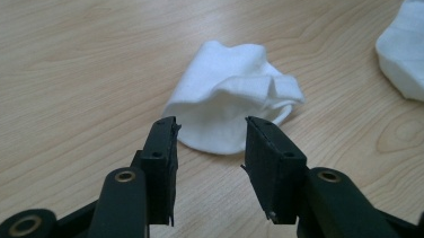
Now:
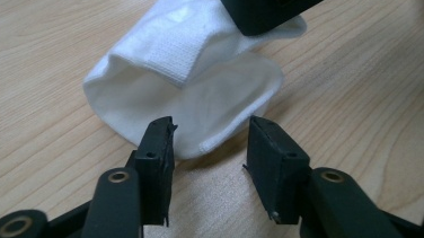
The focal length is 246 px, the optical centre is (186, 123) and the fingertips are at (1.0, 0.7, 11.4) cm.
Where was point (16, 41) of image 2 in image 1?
[74, 53]
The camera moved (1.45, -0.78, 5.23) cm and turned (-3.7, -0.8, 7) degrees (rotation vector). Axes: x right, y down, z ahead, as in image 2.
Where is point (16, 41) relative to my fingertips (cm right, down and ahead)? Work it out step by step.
In image 1: (74, 53)
Lens distortion: small
Without the rotation = (74, 53) rotated by (3.7, 0.8, -7) degrees = (67, 50)
Shift in x = 67 - 16 = 51 px
Pixels from centre = 67 - 186 = -119 px
Depth = (focal length * move right - pixels from centre * move ahead) / shift = (246 * 1.45 - (-119) * 5.23) / 51 = (356.7 - (-622.37)) / 51 = 979.07 / 51 = 19.2 cm
Right of the camera ~ -13.4 cm
Down from the camera ~ -6.5 cm
Offset = (right, down, depth) - fingertips = (-13.4, -6.5, 19.2) - (1.0, 0.7, 11.4) = (-14.4, -7.2, 7.8) cm
Would the fingertips close on that exact spot? no
